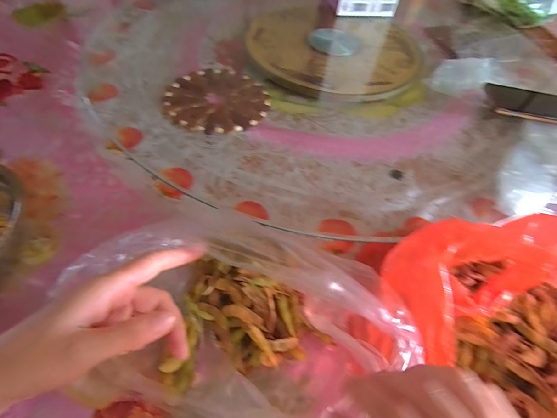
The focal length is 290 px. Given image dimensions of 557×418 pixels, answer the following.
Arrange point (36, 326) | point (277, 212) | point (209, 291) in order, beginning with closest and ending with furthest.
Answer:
point (36, 326), point (209, 291), point (277, 212)

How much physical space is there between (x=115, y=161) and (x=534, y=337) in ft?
1.61

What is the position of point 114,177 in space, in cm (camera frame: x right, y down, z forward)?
(-20.8, -4.0, 36.9)

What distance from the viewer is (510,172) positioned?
38.4 centimetres

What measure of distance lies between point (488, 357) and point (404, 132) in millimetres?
301

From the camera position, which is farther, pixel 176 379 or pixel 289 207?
pixel 289 207

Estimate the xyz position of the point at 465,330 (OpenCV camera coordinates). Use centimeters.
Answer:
(16.7, 10.9, 26.1)

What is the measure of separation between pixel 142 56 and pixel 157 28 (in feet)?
0.31

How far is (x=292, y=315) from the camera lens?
26.6 cm

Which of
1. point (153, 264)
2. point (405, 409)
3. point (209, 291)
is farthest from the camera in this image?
point (209, 291)

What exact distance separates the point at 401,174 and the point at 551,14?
634mm

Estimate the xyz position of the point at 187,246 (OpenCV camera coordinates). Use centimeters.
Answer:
(-7.4, 3.1, 23.8)

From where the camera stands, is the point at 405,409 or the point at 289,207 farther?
the point at 289,207

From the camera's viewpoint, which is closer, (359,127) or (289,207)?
(289,207)

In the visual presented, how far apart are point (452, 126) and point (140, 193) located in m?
0.47

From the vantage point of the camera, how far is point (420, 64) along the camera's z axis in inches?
20.73

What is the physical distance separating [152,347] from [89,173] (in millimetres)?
239

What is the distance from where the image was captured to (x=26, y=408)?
23.6 centimetres

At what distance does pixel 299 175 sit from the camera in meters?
0.38

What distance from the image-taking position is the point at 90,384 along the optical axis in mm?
241

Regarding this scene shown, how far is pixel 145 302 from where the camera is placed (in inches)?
8.62

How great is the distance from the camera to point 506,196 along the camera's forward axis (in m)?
0.37

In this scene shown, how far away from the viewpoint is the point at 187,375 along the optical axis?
0.794 feet
